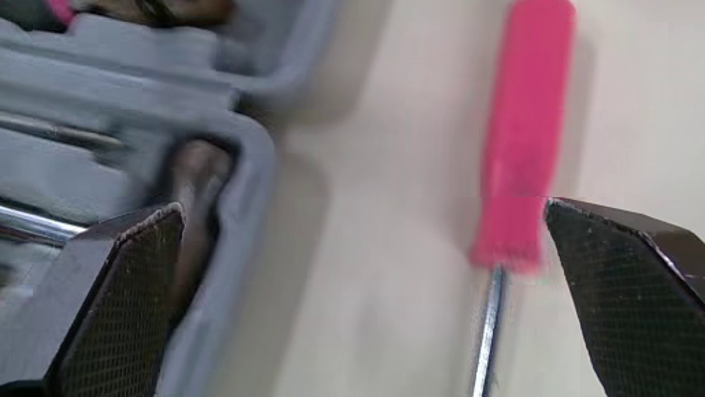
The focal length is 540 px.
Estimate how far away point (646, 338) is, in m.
0.071
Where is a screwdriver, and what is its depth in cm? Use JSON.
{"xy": [523, 141], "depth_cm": 14.7}
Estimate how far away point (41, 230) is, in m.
0.151
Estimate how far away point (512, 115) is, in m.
0.150
